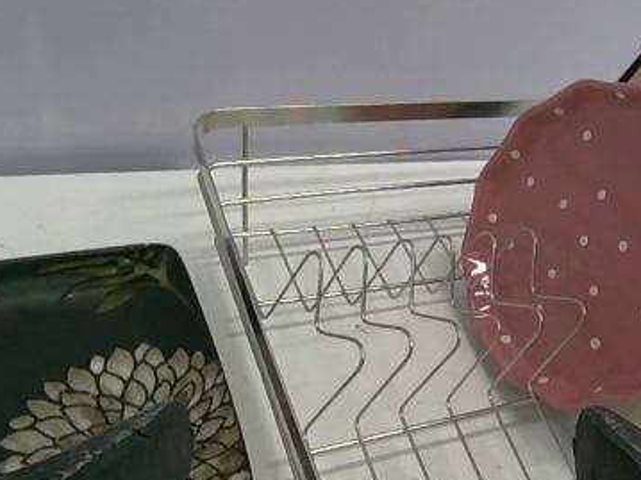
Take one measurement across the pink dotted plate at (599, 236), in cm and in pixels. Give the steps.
Actual span ≈ 19.2 cm
Edge pixels: (566, 87), (626, 401)
Apparent span = √((626 - 566)² + (401 - 87)²) = 320 px
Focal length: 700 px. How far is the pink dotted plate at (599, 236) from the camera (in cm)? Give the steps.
Distance = focal length × actual span / apparent span = 700 × 19.2 / 320 = 42.0 cm
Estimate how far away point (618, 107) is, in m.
0.40
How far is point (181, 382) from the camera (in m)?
0.41
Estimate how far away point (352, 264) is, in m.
0.52
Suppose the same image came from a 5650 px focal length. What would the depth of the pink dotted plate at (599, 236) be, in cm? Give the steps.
Distance = focal length × actual span / apparent span = 5650 × 19.2 / 320 = 339.0 cm
